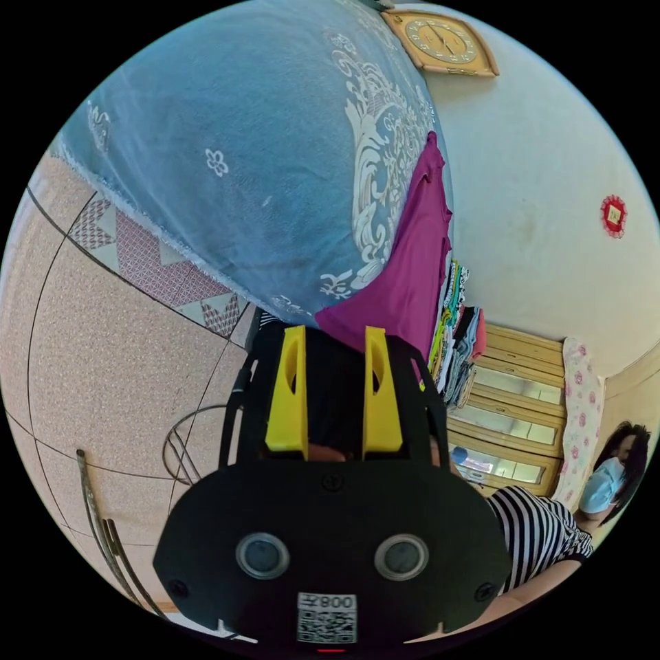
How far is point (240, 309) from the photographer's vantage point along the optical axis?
67.7cm

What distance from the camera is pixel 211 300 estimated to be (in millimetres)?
574

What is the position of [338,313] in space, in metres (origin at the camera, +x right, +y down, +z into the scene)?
(0.008, -0.028, 0.265)

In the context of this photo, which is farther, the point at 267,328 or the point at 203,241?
the point at 267,328

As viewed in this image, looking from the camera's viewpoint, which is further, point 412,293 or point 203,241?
point 412,293

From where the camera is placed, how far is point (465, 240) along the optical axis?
1.104 meters

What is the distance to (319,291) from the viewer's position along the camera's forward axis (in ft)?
0.765

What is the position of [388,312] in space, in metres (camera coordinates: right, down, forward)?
(0.078, -0.029, 0.265)

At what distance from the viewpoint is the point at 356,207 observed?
146 mm

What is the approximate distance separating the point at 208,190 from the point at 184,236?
0.154 metres

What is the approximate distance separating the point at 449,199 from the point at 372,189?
39.48 inches

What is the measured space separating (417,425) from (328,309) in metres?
0.226

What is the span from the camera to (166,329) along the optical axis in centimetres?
46.6

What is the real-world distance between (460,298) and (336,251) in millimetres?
1184

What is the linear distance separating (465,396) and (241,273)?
5.020ft

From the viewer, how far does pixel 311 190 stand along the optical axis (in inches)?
4.66

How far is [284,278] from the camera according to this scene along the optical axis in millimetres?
231

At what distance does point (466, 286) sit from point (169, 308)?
207.0cm

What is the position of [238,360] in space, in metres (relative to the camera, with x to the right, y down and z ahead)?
(-0.383, 0.110, 0.719)

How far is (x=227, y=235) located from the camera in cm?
18.7

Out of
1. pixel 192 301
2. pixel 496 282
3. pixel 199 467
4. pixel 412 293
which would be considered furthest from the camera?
pixel 496 282

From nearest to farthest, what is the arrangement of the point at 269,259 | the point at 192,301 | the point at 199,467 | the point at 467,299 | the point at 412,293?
the point at 269,259
the point at 412,293
the point at 192,301
the point at 199,467
the point at 467,299
